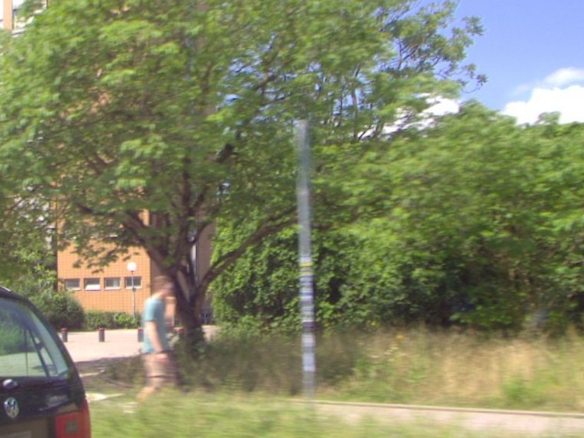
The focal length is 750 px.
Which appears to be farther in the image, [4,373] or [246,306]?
[246,306]

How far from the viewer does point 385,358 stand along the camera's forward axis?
1252cm

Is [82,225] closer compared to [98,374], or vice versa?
[98,374]

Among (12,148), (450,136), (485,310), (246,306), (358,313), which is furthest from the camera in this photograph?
(246,306)

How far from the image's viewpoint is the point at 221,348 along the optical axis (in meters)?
15.2

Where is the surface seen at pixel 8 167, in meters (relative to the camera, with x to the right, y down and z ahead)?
(-3.92, -0.73, 10.04)

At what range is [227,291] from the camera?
23.6 m

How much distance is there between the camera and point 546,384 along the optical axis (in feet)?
34.8

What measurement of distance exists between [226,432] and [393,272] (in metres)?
15.7

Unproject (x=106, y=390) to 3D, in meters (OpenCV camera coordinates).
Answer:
(-0.92, 0.82, 3.60)

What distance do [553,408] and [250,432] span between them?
5951 mm

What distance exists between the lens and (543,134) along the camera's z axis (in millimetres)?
16456

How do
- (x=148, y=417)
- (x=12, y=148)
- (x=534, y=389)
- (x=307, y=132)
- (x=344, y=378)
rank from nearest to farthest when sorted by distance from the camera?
(x=148, y=417), (x=307, y=132), (x=12, y=148), (x=534, y=389), (x=344, y=378)

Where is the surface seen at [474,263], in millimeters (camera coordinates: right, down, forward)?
(3845, 994, 17644)

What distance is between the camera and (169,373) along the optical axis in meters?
8.90

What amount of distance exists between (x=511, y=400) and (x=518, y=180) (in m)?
4.45

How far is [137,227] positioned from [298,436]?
1062 cm

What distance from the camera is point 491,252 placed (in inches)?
664

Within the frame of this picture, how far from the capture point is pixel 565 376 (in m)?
10.8

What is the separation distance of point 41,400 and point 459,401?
8393 mm

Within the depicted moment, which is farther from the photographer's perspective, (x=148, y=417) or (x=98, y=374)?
(x=148, y=417)

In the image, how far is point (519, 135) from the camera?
49.7 ft

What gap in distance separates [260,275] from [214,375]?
999 centimetres
